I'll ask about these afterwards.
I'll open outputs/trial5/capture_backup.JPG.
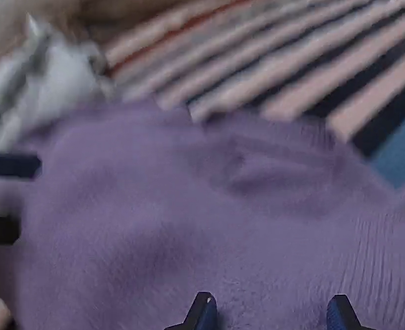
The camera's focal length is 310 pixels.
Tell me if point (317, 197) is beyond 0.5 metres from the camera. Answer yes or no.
no
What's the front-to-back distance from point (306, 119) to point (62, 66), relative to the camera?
My estimate is 0.077 metres.
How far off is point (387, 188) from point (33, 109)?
Close to 0.392 metres.
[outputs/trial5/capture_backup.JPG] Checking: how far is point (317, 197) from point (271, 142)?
The distance is about 0.072 metres.
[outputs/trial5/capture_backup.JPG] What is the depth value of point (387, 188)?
Its depth is about 0.194 metres.
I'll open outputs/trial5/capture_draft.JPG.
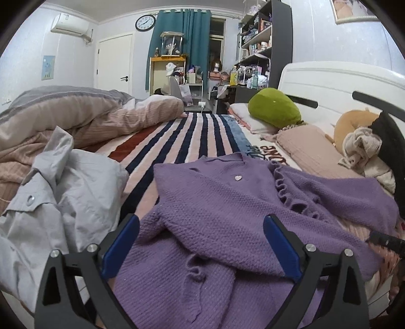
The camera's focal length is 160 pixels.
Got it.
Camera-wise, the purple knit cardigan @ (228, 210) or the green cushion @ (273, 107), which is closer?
The purple knit cardigan is the nearer one.
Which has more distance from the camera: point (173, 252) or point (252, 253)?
That would be point (173, 252).
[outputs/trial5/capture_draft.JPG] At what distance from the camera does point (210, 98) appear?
It's about 2.551 metres away.
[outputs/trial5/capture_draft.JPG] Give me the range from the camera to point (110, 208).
Somewhere near 0.200 metres.
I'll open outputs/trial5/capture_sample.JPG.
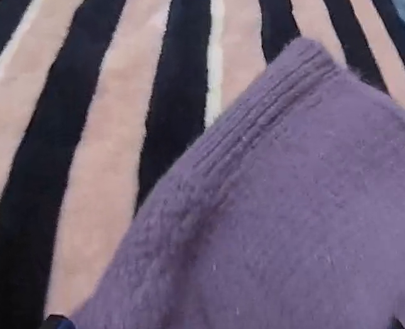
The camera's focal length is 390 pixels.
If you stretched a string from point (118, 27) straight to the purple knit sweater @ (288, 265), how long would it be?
It comes to 0.208 metres.
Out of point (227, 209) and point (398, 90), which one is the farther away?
Point (398, 90) is the more distant one.
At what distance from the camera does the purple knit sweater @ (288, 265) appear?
The depth is 0.114 metres.
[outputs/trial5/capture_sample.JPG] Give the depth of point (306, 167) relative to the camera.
0.126 metres, roughly.
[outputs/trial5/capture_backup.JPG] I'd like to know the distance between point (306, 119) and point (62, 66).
Close to 0.324 metres.
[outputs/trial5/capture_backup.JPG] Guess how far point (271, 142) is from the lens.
The camera is 0.262 metres from point (271, 142).
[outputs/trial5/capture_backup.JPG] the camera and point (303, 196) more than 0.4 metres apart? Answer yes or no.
no
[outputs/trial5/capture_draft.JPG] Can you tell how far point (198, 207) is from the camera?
Maybe 0.231 metres.
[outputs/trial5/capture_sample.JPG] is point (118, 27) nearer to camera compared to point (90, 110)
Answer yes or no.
no
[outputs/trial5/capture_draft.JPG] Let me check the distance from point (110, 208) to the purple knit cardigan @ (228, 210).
Straight line: 0.189 metres.
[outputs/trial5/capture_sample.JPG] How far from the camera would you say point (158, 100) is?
Somewhere near 0.221 metres.
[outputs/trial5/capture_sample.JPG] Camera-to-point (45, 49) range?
It's roughly 0.230 metres from the lens.
